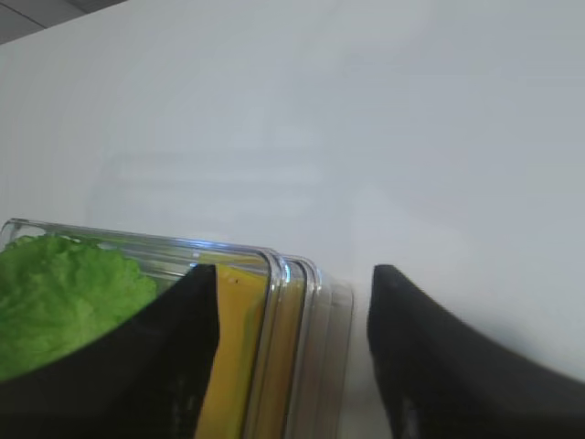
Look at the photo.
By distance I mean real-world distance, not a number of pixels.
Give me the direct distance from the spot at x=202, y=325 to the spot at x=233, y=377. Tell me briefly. Roughly 6.6 cm in a straight line.
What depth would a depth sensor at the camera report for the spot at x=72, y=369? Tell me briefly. Looks like 6.7 cm.
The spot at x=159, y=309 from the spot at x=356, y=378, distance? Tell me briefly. About 13.5 cm apart.
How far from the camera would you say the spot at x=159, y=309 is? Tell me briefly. It's 9.0 cm away.
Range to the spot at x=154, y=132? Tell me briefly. I'd say 32.2 cm.
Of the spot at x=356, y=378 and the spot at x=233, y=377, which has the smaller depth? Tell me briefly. The spot at x=233, y=377 sits closer.
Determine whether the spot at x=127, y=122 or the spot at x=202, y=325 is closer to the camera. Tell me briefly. The spot at x=202, y=325 sits closer.
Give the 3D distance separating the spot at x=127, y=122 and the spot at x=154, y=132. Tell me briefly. Somewhere around 3.5 cm.
